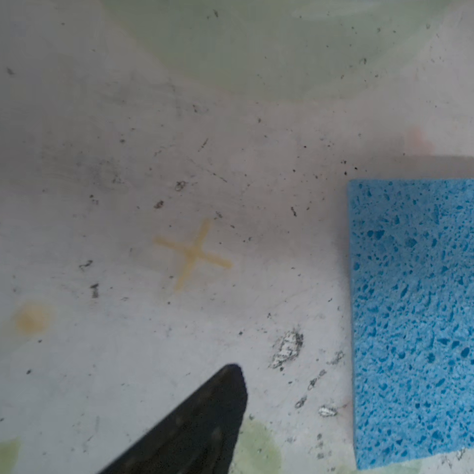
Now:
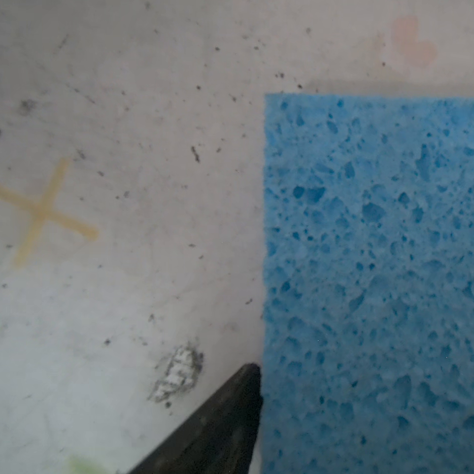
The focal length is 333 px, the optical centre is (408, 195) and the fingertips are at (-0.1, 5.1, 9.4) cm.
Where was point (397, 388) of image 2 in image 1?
[427, 337]
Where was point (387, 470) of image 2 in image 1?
[423, 383]
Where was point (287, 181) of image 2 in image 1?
[364, 228]
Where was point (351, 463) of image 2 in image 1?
[404, 381]
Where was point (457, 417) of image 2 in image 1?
[458, 349]
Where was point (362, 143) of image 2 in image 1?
[403, 205]
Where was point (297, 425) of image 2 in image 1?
[374, 365]
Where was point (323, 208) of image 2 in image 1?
[383, 241]
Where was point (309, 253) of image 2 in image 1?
[377, 267]
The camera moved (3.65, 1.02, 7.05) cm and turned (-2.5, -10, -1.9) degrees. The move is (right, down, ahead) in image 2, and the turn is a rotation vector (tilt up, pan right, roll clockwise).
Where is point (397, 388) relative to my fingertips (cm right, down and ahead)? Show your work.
Same point in image 1: (427, 337)
Lens distortion: small
Corrected for the turn = (427, 337) rotated by (2.5, 10, 1.9) degrees = (481, 325)
Shift in x = 481 - 397 = 84 px
Pixels from centre = 481 - 408 = 73 px
Depth = (focal length · move right - pixels from centre · move ahead) / shift = (333 · 3.65 - 73 · 7.05) / 84 = (1215.45 - 514.65) / 84 = 700.8 / 84 = 8.3 cm
Right of the camera ≈ -0.3 cm
Down from the camera ≈ 4.5 cm
Offset = (right, down, depth) - fingertips = (-0.3, 4.5, 8.3) - (-0.1, 5.1, 9.4) = (-0.2, -0.6, -1.1) cm
Between the fingers? yes
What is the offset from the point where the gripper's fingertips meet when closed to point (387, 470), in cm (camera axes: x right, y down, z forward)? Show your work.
Same point in image 1: (423, 383)
Lens distortion: small
Corrected for the turn = (423, 383) rotated by (2.5, 10, 1.9) degrees = (475, 369)
Shift in y = 369 - 470 = -101 px
Pixels from centre = 369 - 195 = 174 px
Depth = (focal length · move down - pixels from centre · move ahead) / shift = (333 · 1.02 - 174 · 7.05) / (-101) = (339.66 - 1226.7) / (-101) = -887.04 / (-101) = 8.8 cm
Right of the camera ≈ -0.6 cm
Down from the camera ≈ 6.8 cm
Offset = (right, down, depth) - fingertips = (-0.6, 6.8, 8.8) - (-0.1, 5.1, 9.4) = (-0.5, 1.7, -0.6) cm
Between the fingers? maybe
